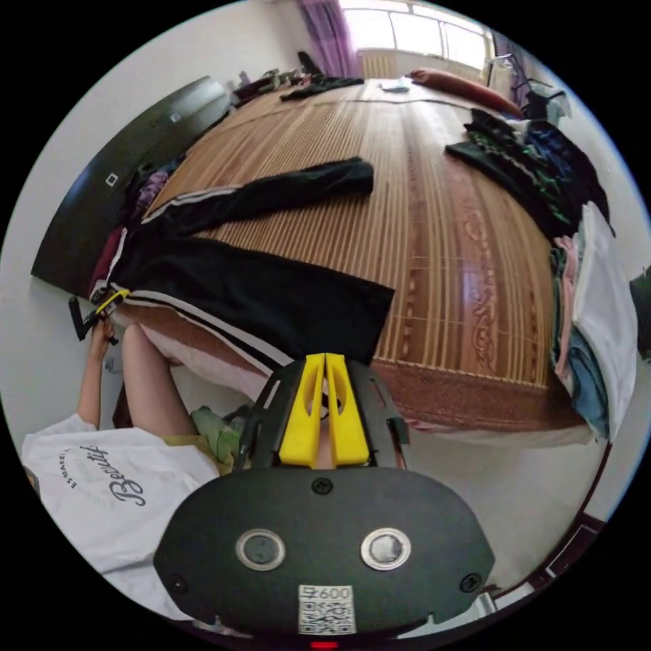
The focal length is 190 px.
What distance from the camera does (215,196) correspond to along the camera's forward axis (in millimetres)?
444

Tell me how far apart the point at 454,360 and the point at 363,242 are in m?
0.240

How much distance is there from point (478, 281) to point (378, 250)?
171mm

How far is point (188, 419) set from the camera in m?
0.556

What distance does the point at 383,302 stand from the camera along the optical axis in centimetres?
28.0

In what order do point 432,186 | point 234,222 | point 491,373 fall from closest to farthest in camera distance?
1. point 491,373
2. point 432,186
3. point 234,222

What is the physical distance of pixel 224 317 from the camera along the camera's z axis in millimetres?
324

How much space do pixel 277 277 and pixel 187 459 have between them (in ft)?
1.818

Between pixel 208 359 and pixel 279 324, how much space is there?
19.1cm

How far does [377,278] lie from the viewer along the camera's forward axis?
295 millimetres

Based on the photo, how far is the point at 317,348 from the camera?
28.4cm

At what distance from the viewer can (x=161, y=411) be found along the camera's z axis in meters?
0.467

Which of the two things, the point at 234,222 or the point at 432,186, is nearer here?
the point at 432,186

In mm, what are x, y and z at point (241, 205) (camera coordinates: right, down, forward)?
(-205, -324, 401)

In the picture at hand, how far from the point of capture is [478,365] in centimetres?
20.5

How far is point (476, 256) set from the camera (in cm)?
23.4

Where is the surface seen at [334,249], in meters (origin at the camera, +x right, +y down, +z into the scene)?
(0.024, -0.149, 0.323)

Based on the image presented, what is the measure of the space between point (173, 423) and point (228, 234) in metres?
0.614

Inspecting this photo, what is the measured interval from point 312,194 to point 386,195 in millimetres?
156

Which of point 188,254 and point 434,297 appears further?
point 188,254

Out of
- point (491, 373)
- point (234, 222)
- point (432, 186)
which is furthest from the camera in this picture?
point (234, 222)

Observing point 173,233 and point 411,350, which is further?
point 173,233

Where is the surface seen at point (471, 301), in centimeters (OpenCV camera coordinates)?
(21.6, -4.6, 22.5)
